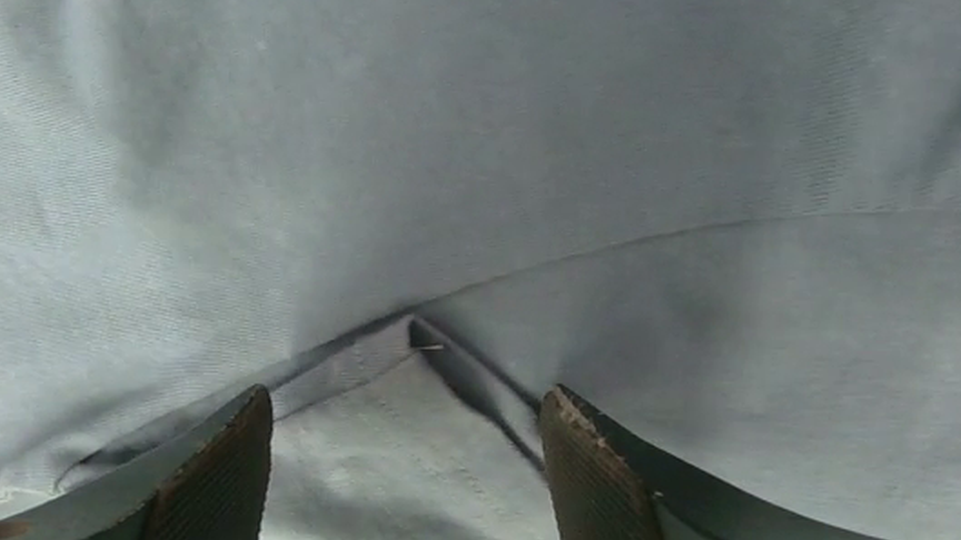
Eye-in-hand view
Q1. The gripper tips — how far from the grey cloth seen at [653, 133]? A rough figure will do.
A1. That's about 0.07m.

